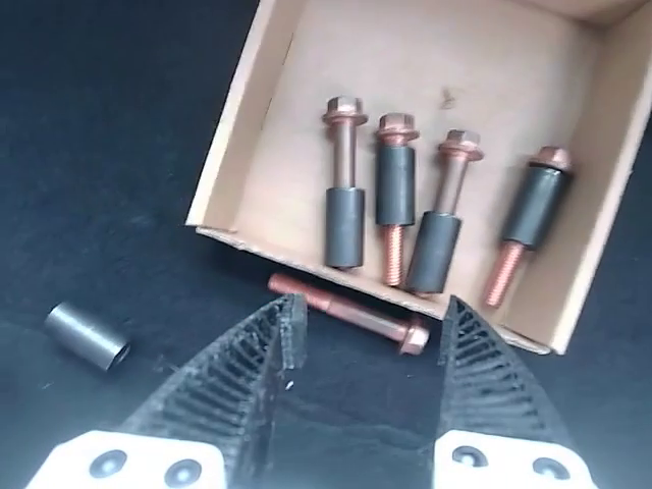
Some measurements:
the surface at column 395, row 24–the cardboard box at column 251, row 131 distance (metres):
0.082
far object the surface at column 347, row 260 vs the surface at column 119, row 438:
surface at column 347, row 260
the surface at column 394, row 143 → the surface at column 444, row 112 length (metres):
0.029
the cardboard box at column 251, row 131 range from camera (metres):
0.191
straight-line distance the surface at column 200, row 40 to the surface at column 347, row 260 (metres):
0.121
